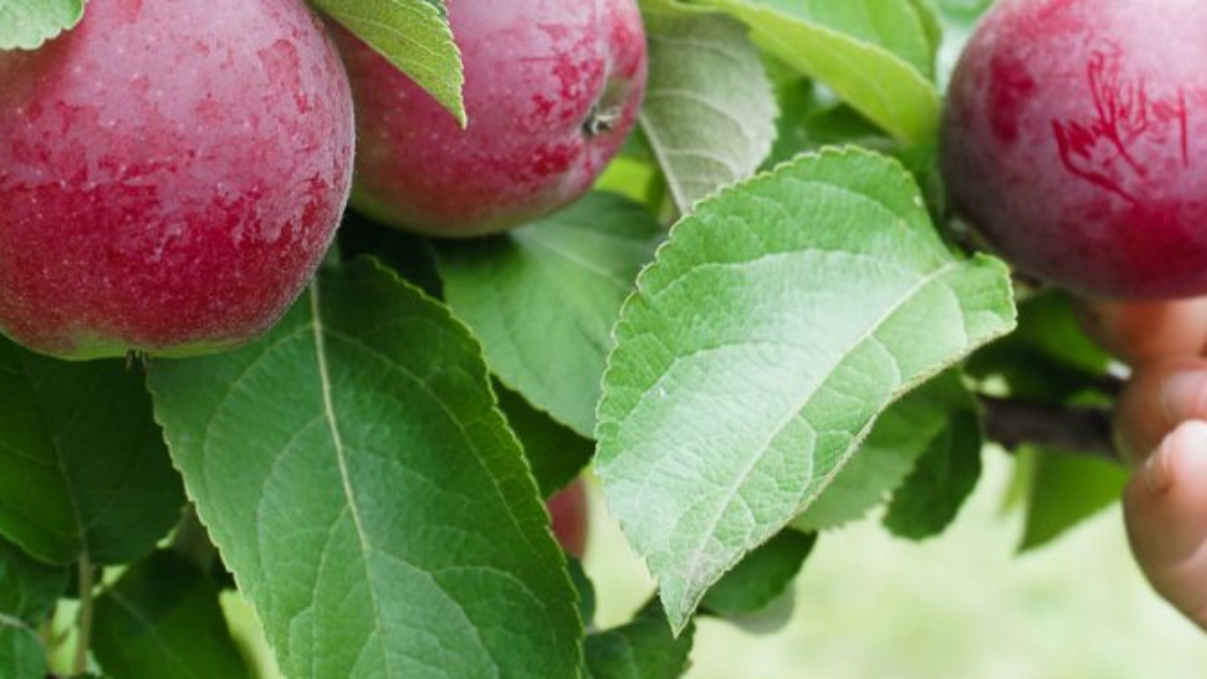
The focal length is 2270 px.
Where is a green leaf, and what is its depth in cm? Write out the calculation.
Location: (774, 354)
Edges: (626, 535), (915, 183)
Apparent size = √((915 − 626)² + (535 − 183)²) = 455 px
Actual size ≈ 8.1 cm
Distance = focal length × actual size ÷ apparent size = 2270 × 8.1 ÷ 455 = 40.4 cm
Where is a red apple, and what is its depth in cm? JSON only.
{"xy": [141, 158], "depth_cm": 34.6}
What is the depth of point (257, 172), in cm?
35.3
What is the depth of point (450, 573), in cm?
39.5
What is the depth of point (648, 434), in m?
0.38
